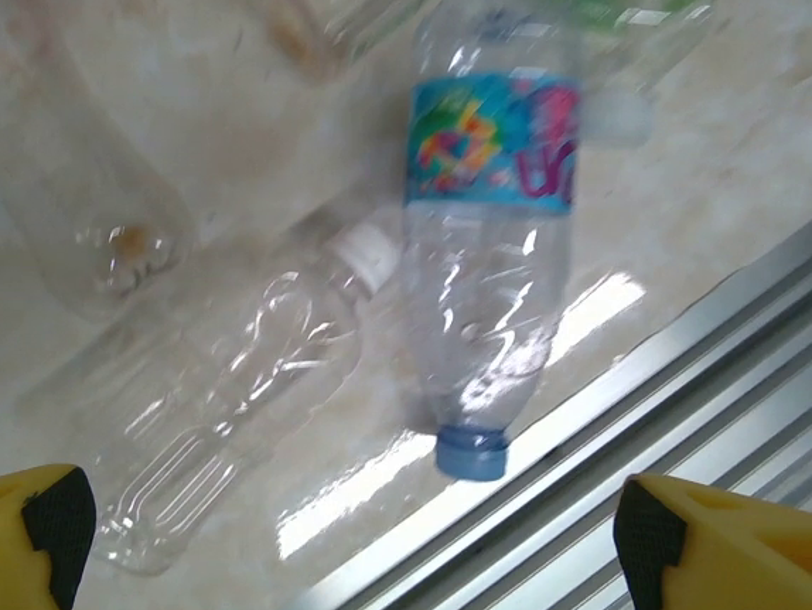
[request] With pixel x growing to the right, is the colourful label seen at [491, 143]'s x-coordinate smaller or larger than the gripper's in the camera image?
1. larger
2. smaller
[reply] 1.
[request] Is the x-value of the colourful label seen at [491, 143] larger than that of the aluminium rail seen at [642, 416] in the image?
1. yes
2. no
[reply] 2.
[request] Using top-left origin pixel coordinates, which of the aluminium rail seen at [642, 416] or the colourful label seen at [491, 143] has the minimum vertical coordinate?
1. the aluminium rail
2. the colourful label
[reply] 2.
